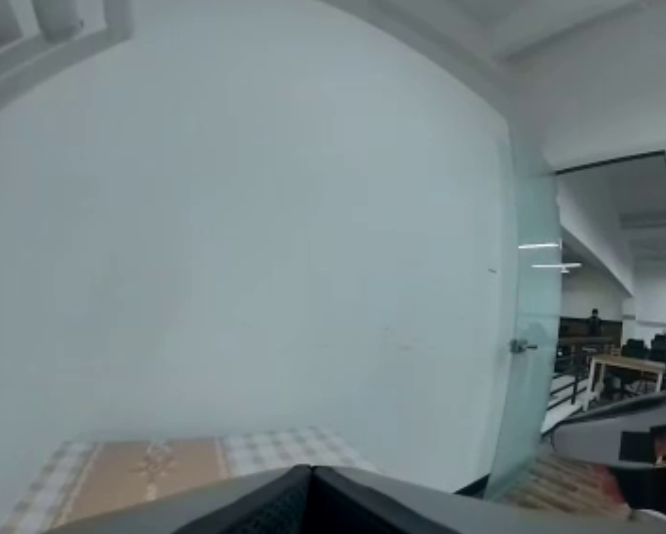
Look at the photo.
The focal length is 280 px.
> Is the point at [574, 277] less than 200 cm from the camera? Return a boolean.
False
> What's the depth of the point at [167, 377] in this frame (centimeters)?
67.8 cm
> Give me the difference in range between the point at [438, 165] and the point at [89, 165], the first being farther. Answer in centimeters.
68.9 cm
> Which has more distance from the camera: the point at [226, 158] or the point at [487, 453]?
The point at [487, 453]
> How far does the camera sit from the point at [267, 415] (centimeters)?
79.9 cm
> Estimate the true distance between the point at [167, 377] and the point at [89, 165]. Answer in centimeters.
64.2 cm
